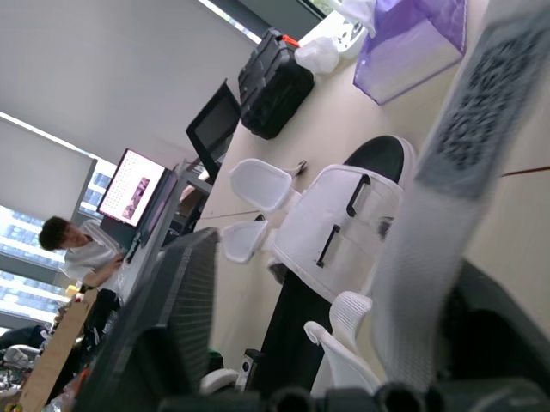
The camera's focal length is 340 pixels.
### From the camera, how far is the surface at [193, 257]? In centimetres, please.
7.9cm from the camera.

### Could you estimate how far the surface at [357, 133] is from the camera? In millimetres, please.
Close to 390mm.

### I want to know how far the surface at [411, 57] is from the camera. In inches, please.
Close to 11.9in.

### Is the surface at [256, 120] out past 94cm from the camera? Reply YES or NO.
NO

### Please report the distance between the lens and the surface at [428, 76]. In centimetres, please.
Somewhere near 31.4cm.

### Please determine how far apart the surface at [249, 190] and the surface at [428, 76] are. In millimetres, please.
Just about 211mm.

